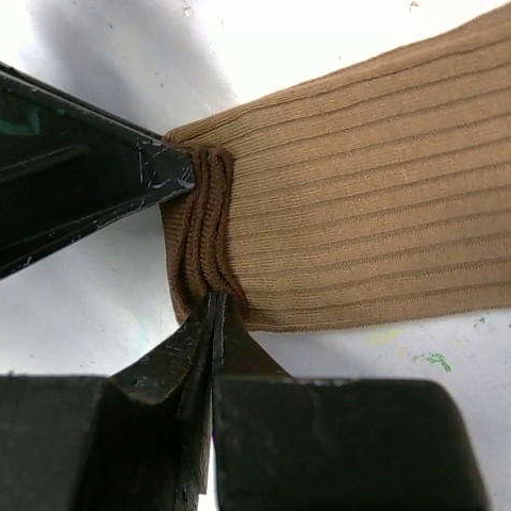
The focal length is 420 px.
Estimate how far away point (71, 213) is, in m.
0.13
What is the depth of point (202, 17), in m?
0.14
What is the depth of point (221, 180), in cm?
14.4
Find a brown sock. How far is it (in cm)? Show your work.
Pixel: (391, 191)
Endpoints: (359, 64), (385, 321)
Apparent size = sqrt((385 - 359)^2 + (321 - 64)^2) = 258 px
Actual size ≈ 7.7 cm
Depth = focal length * actual size / apparent size = 420 * 7.7 / 258 = 12.5 cm
